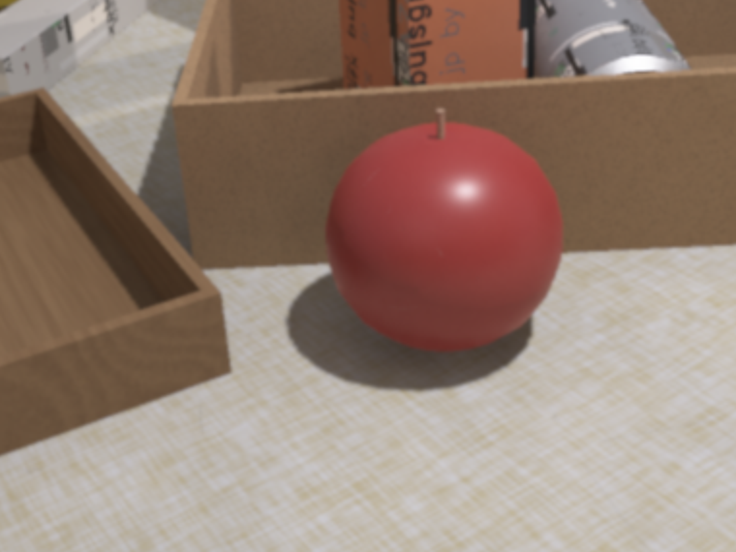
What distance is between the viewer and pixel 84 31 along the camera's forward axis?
677mm

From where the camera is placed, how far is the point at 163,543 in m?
0.337

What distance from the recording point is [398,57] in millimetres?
492

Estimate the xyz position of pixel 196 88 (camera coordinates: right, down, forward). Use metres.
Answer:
(-0.071, -0.077, 0.458)

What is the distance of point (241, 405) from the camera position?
391 millimetres

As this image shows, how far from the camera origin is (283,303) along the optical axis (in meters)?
0.444

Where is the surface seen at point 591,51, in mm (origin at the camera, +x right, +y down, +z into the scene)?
(94, -94, 477)

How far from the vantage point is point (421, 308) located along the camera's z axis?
374 mm

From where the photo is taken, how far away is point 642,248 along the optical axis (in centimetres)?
46.6

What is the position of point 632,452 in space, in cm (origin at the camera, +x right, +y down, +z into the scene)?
(8.2, 5.5, 36.4)

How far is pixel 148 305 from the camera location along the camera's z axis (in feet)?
1.447

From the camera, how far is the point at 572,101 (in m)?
0.431
